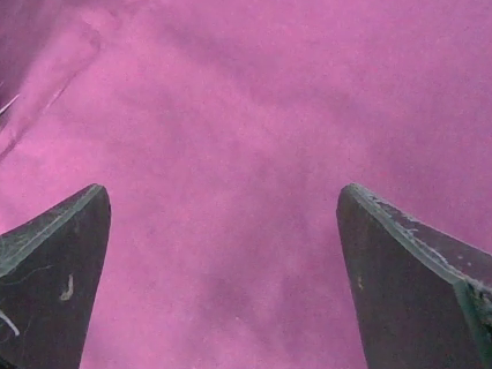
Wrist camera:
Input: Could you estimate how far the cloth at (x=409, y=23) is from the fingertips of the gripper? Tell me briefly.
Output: About 0.232 meters.
